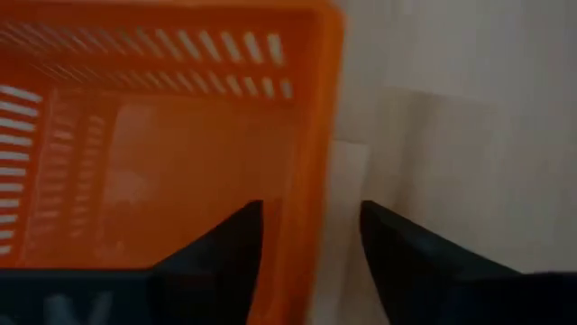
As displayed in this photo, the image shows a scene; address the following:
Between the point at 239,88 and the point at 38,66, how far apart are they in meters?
0.09

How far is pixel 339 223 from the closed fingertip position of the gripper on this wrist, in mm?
14

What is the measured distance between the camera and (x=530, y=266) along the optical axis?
0.11 meters

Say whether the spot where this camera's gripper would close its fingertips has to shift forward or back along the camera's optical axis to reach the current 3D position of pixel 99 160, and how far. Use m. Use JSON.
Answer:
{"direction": "forward", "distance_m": 0.022}

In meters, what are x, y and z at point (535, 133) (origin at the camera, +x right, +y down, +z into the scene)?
(0.094, -0.012, 0.111)

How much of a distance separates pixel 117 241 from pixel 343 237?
0.322 ft

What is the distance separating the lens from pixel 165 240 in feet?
0.41

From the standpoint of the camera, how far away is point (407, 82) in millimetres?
120

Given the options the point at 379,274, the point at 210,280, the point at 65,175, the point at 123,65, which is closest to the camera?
the point at 210,280

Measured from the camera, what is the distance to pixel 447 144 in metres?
0.12

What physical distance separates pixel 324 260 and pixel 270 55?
80 mm

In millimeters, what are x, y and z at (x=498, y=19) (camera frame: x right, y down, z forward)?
(84, -59, 117)

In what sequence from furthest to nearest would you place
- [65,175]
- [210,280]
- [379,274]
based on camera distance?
[65,175], [379,274], [210,280]

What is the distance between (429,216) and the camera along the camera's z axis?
114 mm

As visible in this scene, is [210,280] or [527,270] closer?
[210,280]

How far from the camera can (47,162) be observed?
0.443ft

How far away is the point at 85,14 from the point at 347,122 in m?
0.10

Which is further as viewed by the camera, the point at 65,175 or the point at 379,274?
the point at 65,175

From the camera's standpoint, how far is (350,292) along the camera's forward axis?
115mm

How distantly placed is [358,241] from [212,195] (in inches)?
2.48

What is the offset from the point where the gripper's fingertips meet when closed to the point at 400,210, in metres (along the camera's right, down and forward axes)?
(0.034, -0.001, 0.006)

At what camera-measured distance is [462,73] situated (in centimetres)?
11.7

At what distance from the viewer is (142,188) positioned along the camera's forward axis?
0.420 ft

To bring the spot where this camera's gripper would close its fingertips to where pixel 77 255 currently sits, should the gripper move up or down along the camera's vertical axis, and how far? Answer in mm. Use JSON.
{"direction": "down", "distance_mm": 21}

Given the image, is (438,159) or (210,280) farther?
(438,159)

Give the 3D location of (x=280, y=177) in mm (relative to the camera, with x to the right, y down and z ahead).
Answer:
(-4, 5, 119)

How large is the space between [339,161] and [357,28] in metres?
0.06
